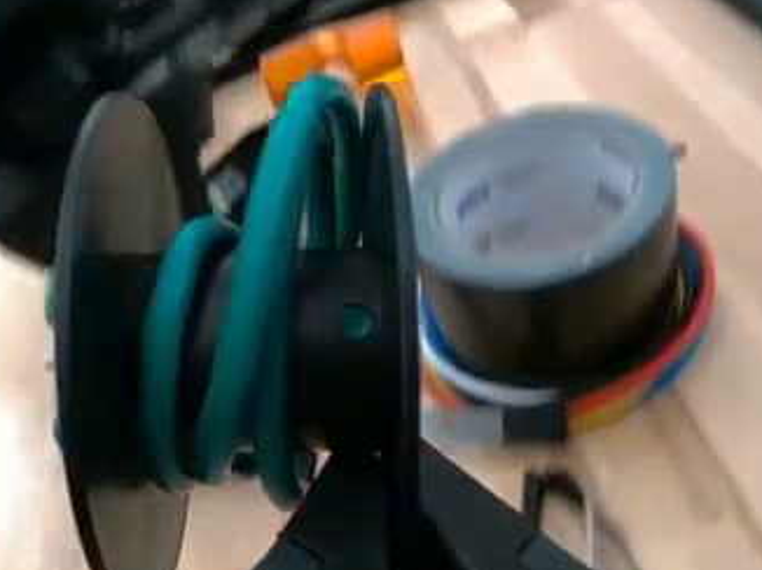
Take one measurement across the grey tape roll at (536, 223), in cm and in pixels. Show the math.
Actual span ≈ 11.9 cm
Edge pixels: (545, 110), (545, 381)
Span in pixels = 381 - 110 = 271 px
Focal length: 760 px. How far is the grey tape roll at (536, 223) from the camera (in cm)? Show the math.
Depth = focal length * actual span / span in pixels = 760 * 11.9 / 271 = 33.4 cm
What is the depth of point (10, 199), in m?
0.203
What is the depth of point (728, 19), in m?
0.446
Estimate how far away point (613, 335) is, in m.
0.298
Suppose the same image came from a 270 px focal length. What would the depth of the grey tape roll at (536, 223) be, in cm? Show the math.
Depth = focal length * actual span / span in pixels = 270 * 11.9 / 271 = 11.9 cm
